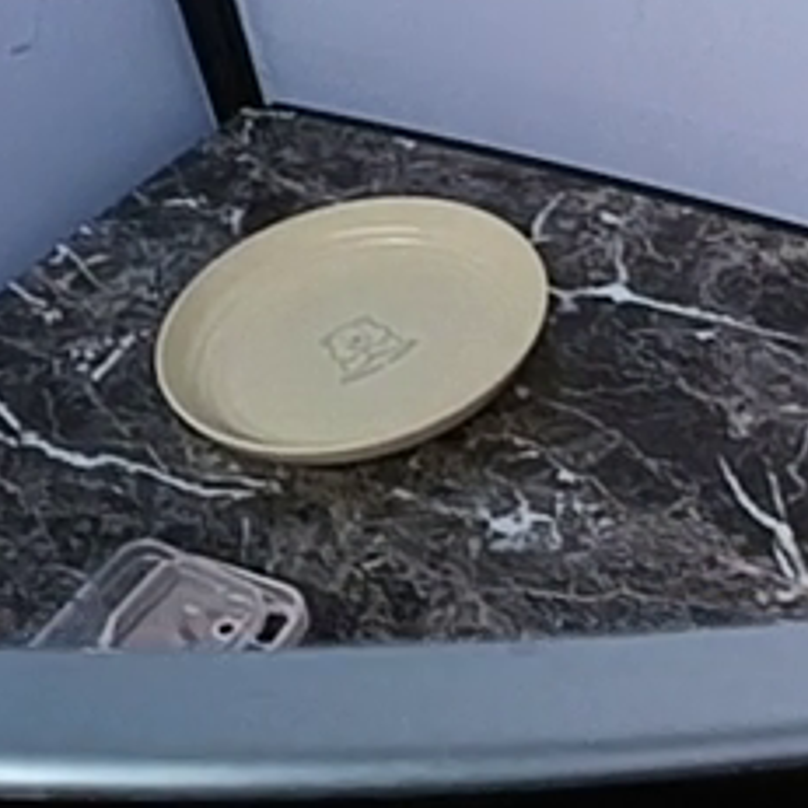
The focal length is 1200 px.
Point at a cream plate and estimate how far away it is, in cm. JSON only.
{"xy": [355, 327], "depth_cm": 62.3}
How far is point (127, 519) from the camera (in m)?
0.560
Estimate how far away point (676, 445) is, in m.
0.516
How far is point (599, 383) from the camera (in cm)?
55.8
